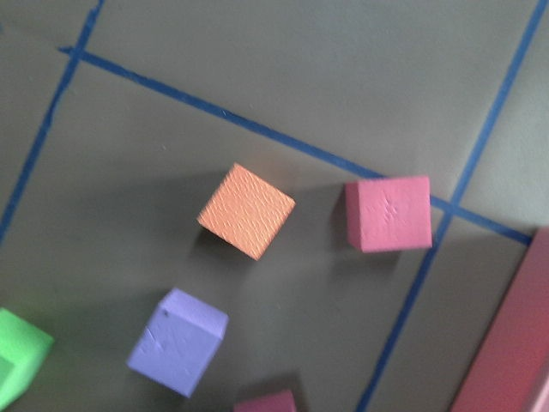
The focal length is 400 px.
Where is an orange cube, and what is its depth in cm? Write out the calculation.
Pixel: (246, 210)
Edges: (216, 192), (277, 231)
Size in the image = √((277 - 216)² + (231 - 192)²) = 72 px
Real size ≈ 6.1 cm
Depth = focal length × real size / size in the image = 400 × 6.1 / 72 = 33.9 cm
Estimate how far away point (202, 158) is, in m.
0.389
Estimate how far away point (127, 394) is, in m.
0.396
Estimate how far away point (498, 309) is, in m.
0.401
